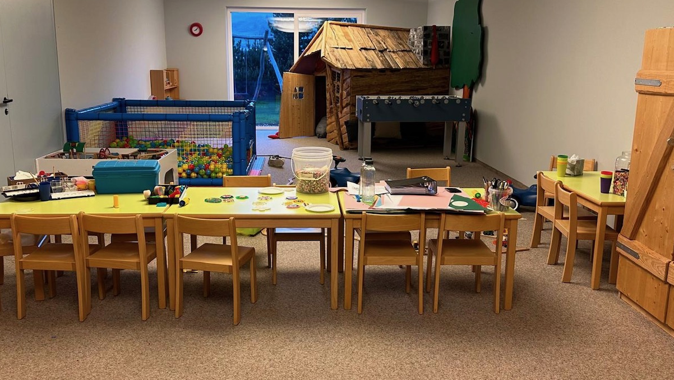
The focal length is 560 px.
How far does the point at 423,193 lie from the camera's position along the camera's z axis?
3784 mm

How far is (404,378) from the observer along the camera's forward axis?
282 cm

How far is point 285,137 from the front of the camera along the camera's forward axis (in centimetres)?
1090

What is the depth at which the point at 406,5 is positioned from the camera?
11466 millimetres

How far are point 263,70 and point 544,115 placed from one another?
818cm

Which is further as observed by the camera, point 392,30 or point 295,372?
point 392,30

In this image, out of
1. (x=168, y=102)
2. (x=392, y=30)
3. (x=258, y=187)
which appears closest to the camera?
(x=258, y=187)

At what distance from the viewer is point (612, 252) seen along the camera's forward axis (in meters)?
4.06

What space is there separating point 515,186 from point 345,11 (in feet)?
20.0

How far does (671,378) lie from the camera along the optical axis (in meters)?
2.87

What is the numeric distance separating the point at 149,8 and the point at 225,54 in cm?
183

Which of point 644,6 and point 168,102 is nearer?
point 644,6

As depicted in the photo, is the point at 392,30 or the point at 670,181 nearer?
the point at 670,181

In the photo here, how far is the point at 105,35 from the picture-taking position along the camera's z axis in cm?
746

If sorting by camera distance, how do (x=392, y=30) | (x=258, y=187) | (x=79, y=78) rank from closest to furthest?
(x=258, y=187)
(x=79, y=78)
(x=392, y=30)

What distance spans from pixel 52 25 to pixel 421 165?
5.12 metres

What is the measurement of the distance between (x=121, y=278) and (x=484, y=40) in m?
6.26

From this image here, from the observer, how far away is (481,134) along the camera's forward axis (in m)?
8.50

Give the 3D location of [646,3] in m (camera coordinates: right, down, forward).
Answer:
(2.50, -1.51, 4.62)

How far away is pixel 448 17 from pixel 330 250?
714cm

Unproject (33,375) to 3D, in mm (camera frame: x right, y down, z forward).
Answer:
(-1506, 919, 2758)

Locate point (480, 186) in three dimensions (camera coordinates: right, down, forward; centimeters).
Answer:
(178, -5, 706)

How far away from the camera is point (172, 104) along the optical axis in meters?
8.13
